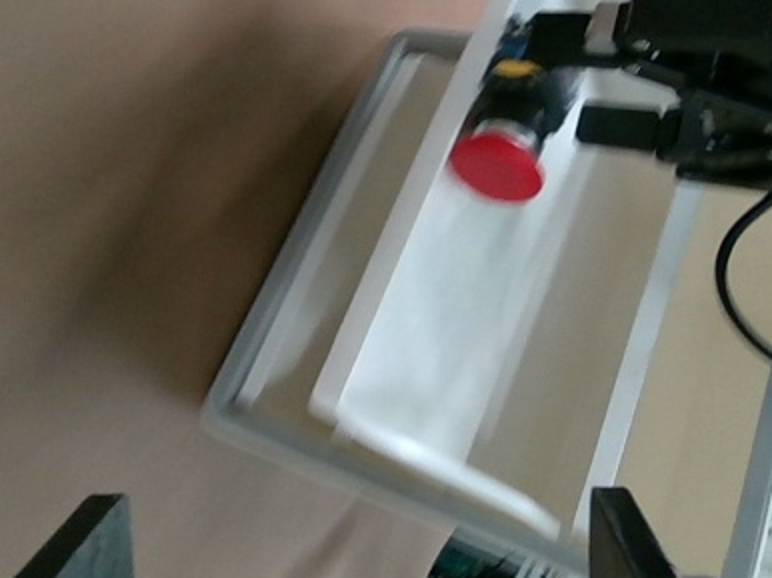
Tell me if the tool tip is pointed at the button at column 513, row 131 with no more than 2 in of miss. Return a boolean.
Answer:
False
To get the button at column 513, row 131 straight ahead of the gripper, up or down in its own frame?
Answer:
Up
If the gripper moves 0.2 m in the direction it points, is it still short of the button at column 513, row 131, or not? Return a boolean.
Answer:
False
